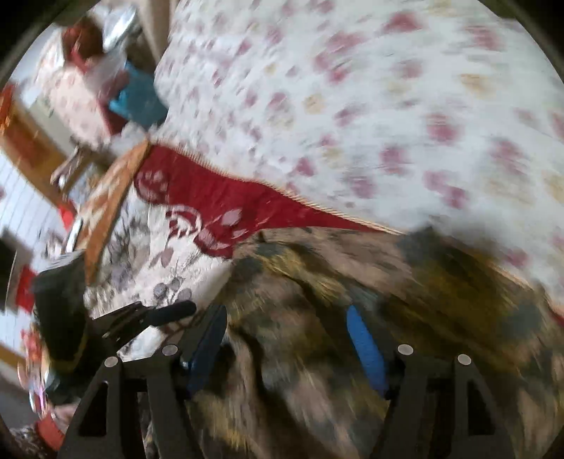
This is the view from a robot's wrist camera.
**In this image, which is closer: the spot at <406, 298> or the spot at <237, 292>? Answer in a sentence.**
Of the spot at <406, 298> and the spot at <237, 292>, the lower depth value goes to the spot at <406, 298>.

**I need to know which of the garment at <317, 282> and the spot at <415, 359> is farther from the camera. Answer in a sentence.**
Of the garment at <317, 282> and the spot at <415, 359>, the one farther from the camera is the garment at <317, 282>.

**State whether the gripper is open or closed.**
The gripper is open.

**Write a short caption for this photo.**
Gripper over patterned fabrics

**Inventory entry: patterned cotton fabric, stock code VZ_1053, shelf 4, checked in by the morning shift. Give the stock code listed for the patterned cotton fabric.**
The stock code for the patterned cotton fabric is VZ_1053.

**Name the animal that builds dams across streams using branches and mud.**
The beaver builds dams across streams using branches and mud.

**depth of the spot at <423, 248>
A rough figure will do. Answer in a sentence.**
The spot at <423, 248> has a depth from the camera of 17 centimeters.

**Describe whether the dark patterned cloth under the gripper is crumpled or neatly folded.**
The dark patterned cloth is crumpled.

